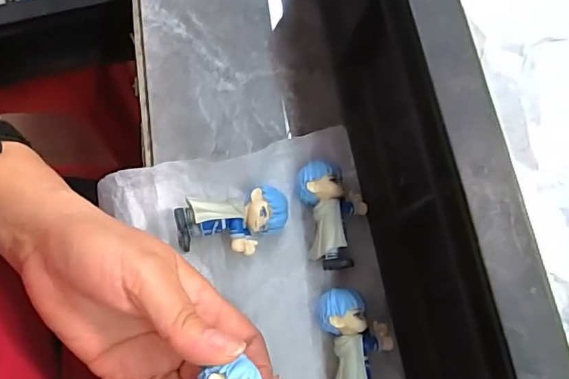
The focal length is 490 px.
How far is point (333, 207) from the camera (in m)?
0.26
